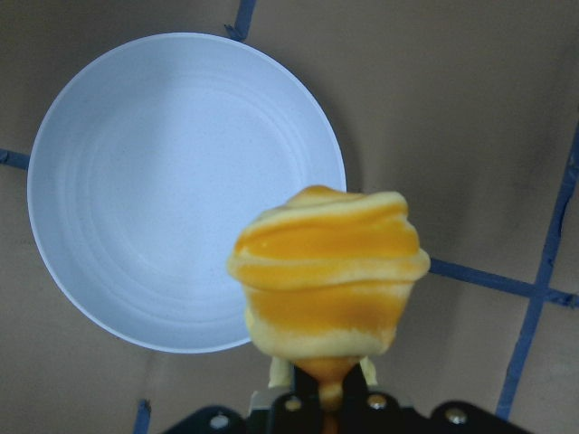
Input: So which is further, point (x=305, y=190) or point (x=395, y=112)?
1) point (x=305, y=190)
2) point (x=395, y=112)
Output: 2)
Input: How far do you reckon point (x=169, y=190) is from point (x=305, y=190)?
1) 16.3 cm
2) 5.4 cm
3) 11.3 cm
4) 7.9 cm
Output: 1)
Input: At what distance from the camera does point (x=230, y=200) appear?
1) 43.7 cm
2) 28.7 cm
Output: 2)
